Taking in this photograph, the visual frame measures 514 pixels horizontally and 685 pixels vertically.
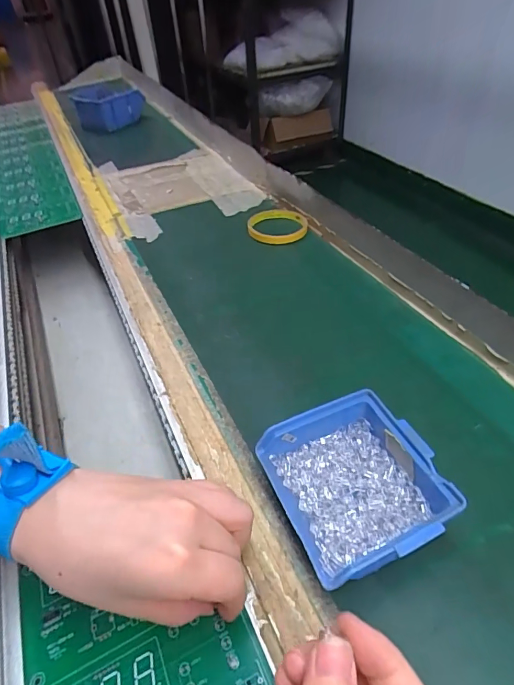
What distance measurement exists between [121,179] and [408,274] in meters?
0.604

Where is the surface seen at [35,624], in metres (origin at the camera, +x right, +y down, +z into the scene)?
(-0.138, 0.176, 0.259)

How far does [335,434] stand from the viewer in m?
0.307

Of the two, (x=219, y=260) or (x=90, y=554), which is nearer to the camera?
(x=90, y=554)

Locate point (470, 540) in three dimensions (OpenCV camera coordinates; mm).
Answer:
(139, 129, 268)

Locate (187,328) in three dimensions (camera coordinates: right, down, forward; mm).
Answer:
(-74, -15, 437)

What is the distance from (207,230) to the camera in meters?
0.608

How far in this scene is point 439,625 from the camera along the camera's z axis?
0.240m

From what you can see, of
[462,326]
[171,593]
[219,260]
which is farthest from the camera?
[219,260]

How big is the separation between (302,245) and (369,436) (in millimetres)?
321

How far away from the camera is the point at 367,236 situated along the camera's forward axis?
0.478 meters

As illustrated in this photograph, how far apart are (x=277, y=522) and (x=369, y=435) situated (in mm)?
91

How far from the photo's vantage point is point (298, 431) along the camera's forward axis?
0.963 ft

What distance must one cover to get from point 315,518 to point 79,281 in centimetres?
64.3

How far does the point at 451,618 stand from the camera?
24.2 centimetres

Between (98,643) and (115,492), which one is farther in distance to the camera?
(98,643)

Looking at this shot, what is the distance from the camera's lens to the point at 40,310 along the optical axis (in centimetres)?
65.5

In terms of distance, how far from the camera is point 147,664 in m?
0.240

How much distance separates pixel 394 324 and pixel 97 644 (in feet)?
1.155

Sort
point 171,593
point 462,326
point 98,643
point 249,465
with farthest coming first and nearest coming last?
1. point 462,326
2. point 249,465
3. point 98,643
4. point 171,593

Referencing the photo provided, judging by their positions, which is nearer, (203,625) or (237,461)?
(203,625)

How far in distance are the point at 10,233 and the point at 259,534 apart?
24.73 inches

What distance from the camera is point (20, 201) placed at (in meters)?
0.744
